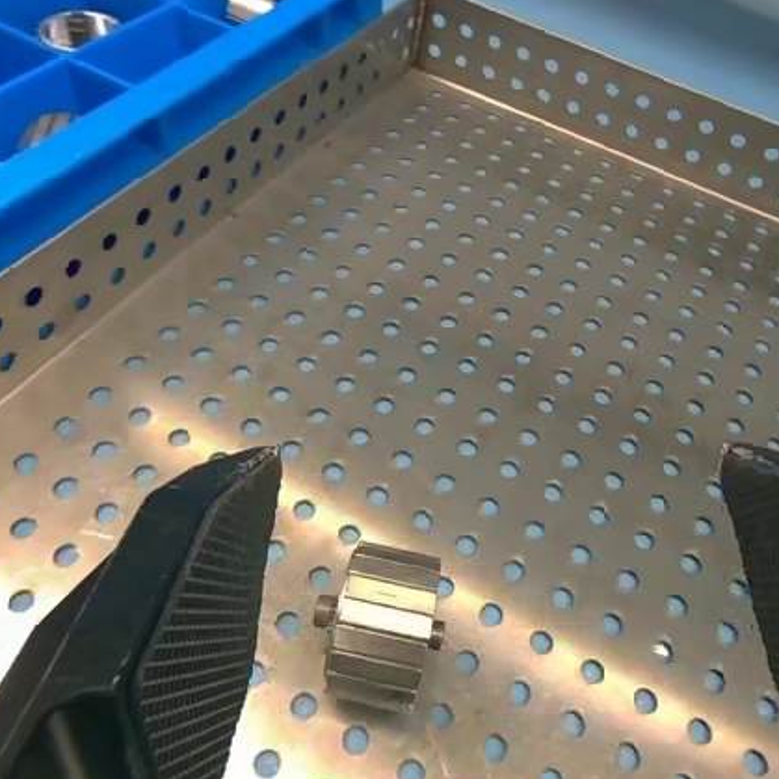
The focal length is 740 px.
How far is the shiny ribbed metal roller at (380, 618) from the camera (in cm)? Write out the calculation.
Real span: about 3.9 cm
Edge pixels: (362, 702), (395, 549)
Span in the image = sqrt((395 - 362)^2 + (702 - 549)^2) = 157 px
Distance from the camera = focal length * real span / span in the image = 740 * 3.9 / 157 = 18.4 cm
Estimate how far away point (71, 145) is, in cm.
23.8
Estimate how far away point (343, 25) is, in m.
0.35
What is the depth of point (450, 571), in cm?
22.1
